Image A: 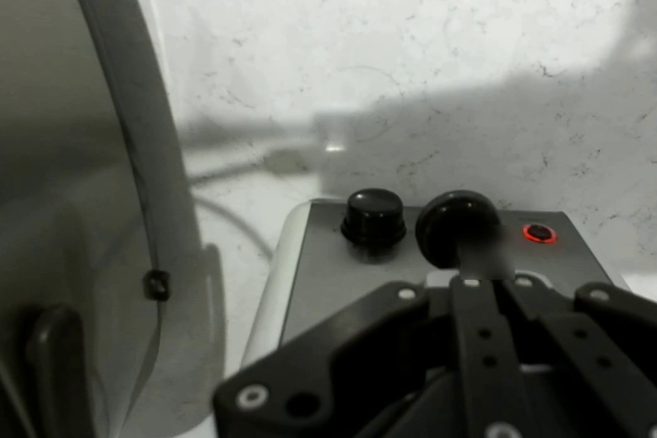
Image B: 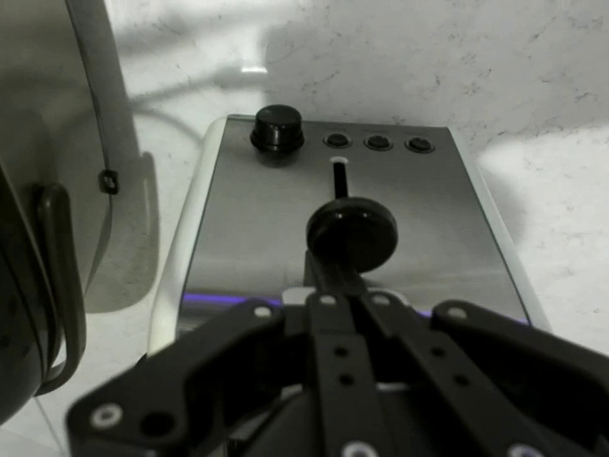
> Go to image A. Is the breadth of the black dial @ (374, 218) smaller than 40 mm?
Yes.
